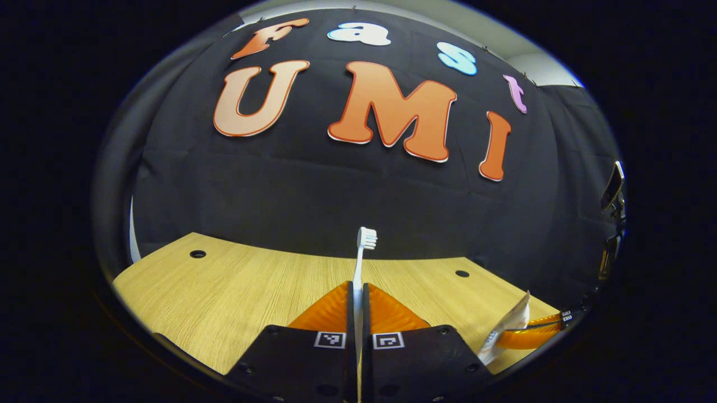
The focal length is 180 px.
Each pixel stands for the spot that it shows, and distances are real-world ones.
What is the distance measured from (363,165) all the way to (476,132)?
1.532 feet

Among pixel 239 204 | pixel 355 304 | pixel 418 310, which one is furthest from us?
pixel 239 204

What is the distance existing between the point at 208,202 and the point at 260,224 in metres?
0.213

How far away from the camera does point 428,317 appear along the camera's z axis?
1.014 feet

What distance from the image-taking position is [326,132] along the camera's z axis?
0.453m

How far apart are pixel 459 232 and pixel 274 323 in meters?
0.703

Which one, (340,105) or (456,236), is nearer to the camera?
(340,105)

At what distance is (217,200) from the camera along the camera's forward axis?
448 mm

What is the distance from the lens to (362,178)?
51.4cm

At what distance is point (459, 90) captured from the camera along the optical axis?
461mm

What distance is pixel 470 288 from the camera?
427 mm

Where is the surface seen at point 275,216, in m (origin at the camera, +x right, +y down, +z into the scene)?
(-0.244, 0.037, 0.498)

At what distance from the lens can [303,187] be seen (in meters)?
0.490

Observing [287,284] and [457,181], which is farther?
[457,181]

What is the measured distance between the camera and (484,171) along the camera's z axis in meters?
0.541

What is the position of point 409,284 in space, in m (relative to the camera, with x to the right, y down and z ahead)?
(0.150, 0.255, 0.452)

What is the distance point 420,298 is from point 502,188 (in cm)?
64.5

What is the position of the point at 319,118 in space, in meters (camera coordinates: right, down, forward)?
(-0.104, -0.275, 0.436)

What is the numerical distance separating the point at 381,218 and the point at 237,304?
479mm

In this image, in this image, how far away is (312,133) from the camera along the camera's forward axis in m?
0.447

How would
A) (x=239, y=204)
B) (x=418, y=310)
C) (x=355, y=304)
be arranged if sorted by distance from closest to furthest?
(x=355, y=304), (x=418, y=310), (x=239, y=204)

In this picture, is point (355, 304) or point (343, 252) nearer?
point (355, 304)

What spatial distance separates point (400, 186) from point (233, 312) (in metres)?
0.575
